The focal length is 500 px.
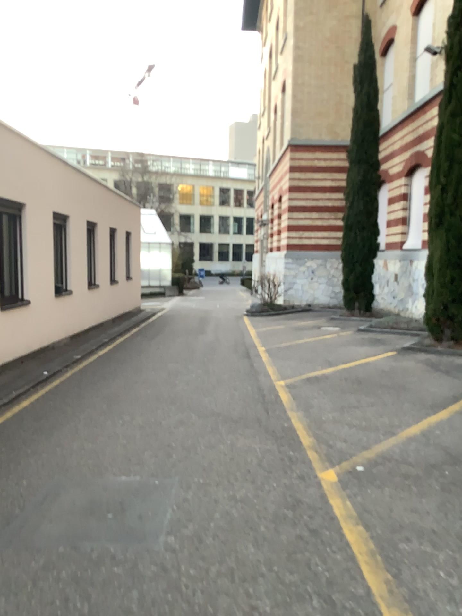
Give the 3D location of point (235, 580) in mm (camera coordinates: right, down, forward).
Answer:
(31, 1479, 2676)

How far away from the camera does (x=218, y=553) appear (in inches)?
115

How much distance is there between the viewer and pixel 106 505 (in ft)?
11.4

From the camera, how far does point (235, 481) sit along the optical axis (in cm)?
388

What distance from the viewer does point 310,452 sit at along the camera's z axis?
436 centimetres

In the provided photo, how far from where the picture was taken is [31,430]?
4.86 m

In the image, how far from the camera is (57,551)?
2.92 metres

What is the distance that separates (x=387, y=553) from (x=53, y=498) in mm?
2280

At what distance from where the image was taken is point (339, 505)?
11.3 ft

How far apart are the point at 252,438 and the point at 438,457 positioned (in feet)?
5.32

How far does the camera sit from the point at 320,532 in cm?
312

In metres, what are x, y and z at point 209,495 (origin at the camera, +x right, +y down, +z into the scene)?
(-0.15, 1.41, 3.64)

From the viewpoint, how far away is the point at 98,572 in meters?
2.71

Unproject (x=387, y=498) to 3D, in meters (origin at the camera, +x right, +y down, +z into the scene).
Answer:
(1.11, 1.39, 3.56)
